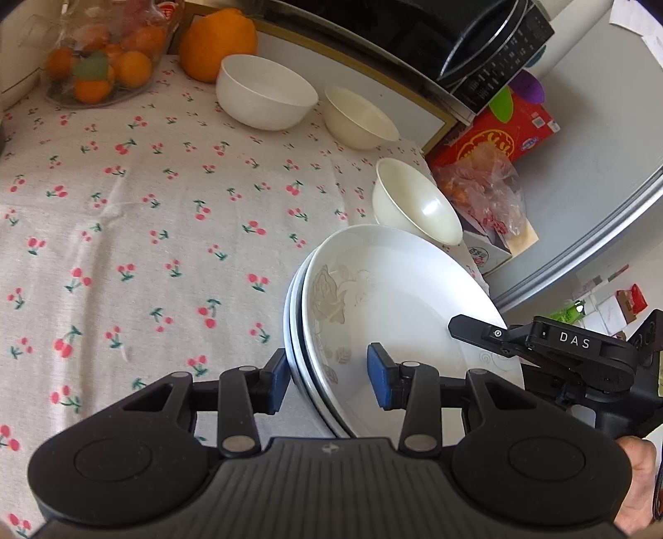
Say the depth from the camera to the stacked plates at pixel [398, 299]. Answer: 200 mm.
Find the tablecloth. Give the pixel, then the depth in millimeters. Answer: [145, 232], 165 mm
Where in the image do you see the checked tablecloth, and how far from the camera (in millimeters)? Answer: Not in the image.
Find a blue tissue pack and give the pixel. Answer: Not in the image.
